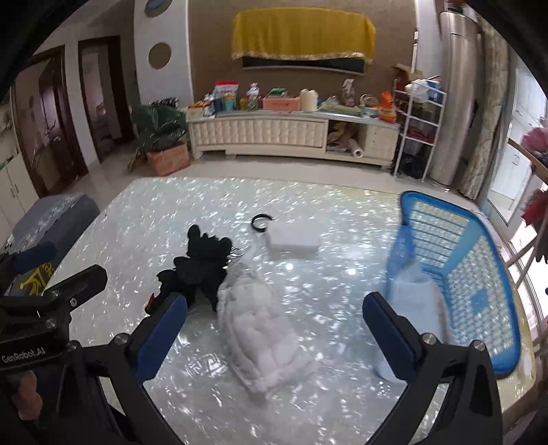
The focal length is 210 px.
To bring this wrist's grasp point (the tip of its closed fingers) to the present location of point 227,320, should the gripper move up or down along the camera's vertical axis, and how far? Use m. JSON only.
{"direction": "down", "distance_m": 0.076}

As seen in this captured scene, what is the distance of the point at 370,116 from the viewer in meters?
1.333

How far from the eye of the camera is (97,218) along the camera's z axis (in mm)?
449

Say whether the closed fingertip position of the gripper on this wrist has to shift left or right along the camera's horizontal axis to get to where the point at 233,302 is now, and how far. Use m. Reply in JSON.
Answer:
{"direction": "left", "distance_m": 0.057}

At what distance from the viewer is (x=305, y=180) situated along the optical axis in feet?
4.621

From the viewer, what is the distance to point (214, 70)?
1.454 metres

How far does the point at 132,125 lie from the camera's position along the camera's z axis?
259.2cm

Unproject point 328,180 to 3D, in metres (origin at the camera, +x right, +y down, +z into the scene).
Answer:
(0.374, -0.369, 1.411)

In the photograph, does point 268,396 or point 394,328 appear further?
point 268,396

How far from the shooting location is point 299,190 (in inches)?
19.99

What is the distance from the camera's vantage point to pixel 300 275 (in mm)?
328

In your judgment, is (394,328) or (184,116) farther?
(184,116)

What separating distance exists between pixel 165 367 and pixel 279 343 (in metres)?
0.161

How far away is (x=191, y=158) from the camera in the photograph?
175.1 centimetres

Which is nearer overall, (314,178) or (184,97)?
(314,178)

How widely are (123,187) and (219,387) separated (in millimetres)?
1940

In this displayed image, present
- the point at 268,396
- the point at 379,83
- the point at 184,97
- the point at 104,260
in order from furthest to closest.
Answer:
the point at 184,97
the point at 379,83
the point at 104,260
the point at 268,396

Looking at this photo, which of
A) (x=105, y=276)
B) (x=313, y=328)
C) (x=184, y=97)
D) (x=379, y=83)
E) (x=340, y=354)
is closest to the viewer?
(x=105, y=276)

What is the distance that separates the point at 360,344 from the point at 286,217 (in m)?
0.282

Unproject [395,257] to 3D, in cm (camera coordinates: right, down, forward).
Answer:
(17.0, 3.5, 26.1)

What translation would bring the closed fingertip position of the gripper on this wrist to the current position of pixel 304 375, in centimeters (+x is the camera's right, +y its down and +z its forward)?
(3.5, 13.9, 8.3)

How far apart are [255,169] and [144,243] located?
1.252 m

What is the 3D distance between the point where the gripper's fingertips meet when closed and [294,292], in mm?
186

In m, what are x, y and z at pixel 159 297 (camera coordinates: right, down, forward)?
(-0.160, 0.089, 0.248)

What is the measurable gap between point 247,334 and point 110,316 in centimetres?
24.9

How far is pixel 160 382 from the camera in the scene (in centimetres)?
19.2

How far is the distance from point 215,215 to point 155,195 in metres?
0.229
